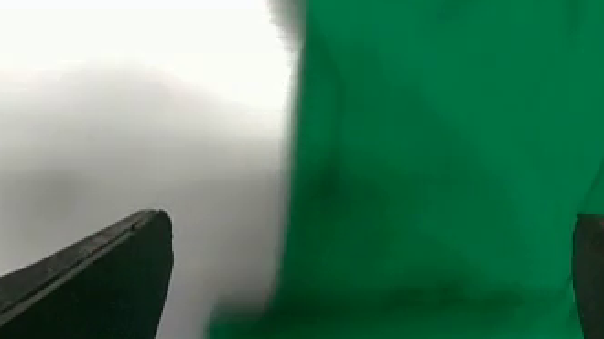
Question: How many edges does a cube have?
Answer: Twelve edges

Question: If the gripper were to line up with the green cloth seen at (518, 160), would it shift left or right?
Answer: That's right.

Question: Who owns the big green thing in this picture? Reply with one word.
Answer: Unknown

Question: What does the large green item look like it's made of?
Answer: Fabric, it seems

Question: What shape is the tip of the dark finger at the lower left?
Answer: Blunt, with a rounded corner

